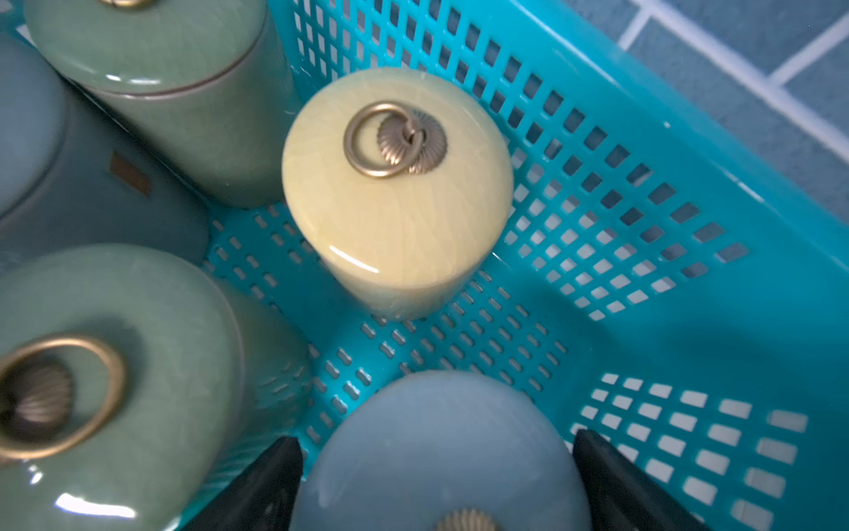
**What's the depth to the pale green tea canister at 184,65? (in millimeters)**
106 mm

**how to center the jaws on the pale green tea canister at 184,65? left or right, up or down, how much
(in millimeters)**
88 mm to the left and 103 mm up

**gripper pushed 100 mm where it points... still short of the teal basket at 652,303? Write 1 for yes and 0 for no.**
0

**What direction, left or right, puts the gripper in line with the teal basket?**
Right

